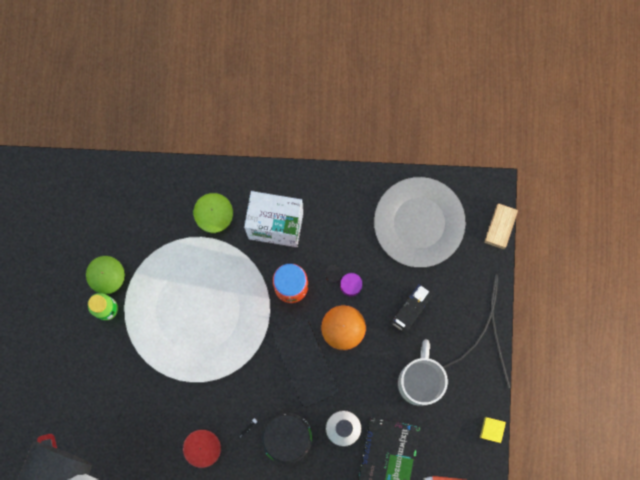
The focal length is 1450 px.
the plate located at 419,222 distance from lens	9 feet
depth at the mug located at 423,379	9 feet
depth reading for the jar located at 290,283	8 feet
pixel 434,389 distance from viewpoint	9 feet
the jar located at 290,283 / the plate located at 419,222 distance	1 foot
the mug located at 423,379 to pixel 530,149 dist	3 feet
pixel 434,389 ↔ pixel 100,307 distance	2 feet
